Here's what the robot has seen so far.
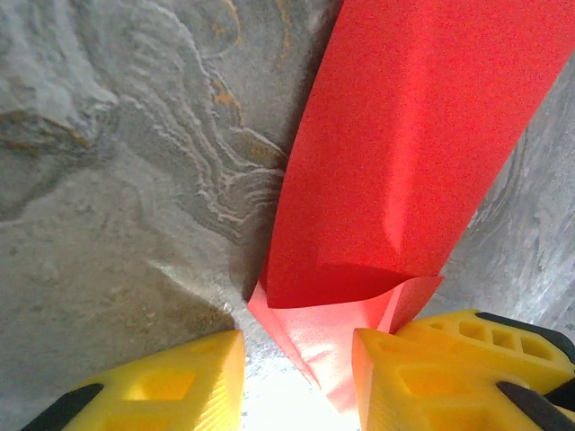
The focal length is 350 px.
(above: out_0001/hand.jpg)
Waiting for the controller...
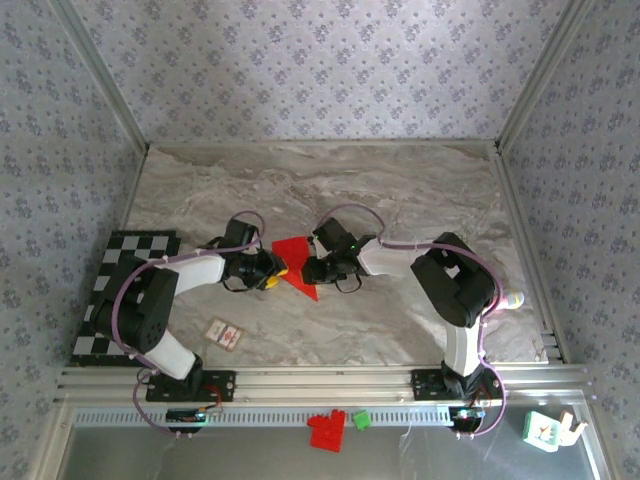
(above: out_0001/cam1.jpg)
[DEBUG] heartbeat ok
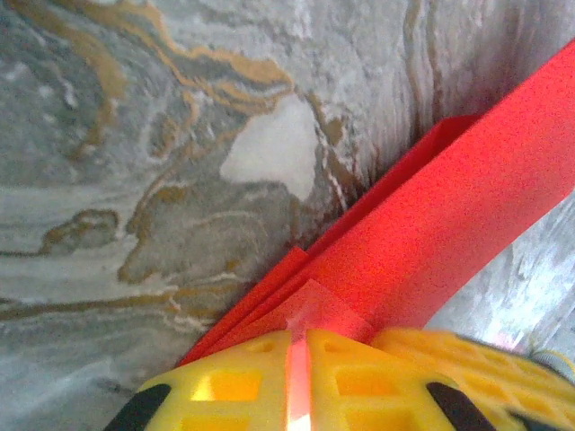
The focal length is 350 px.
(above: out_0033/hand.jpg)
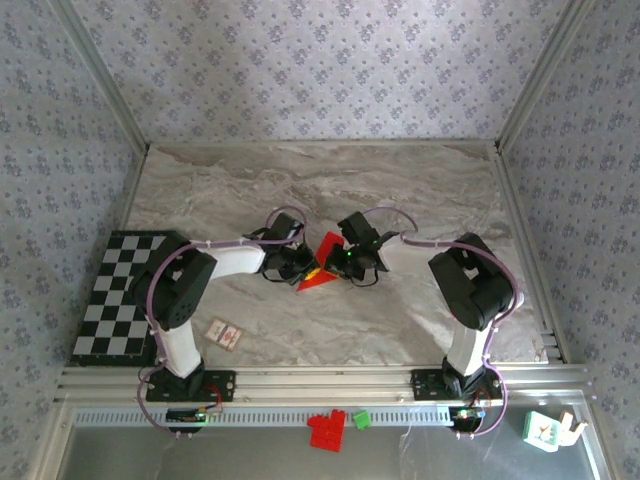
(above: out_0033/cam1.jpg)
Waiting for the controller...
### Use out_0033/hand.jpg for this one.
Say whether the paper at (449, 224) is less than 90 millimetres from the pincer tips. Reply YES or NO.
YES

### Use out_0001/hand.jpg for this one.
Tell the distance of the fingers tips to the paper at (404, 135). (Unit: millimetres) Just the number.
62

